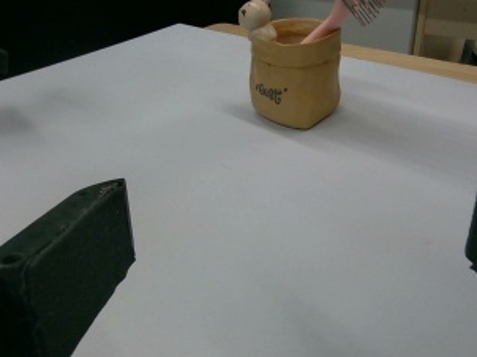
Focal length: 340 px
The tan pot: how wide? Answer in mm. -> About 74 millimeters.
From where this photo was taken, how far away is the tan pot? Answer in mm. -> About 283 millimeters.
